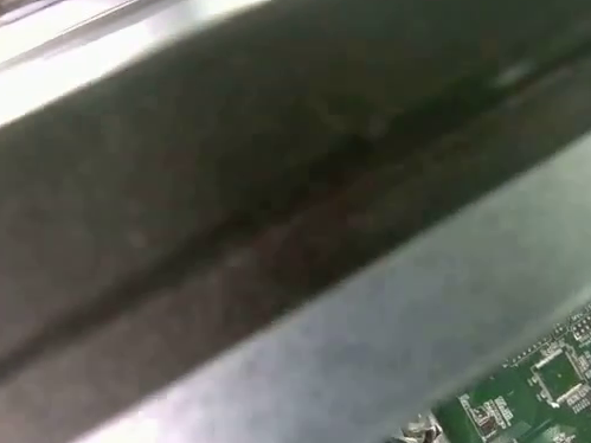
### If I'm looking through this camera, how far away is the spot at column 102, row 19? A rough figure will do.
approx. 20 cm

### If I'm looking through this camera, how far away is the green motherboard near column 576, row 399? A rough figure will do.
approx. 17 cm

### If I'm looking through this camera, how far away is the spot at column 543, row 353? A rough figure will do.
approx. 18 cm

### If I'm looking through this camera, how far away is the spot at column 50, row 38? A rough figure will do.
approx. 20 cm

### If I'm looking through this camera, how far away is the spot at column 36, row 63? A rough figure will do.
approx. 19 cm

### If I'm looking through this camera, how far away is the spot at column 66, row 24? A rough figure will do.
approx. 20 cm

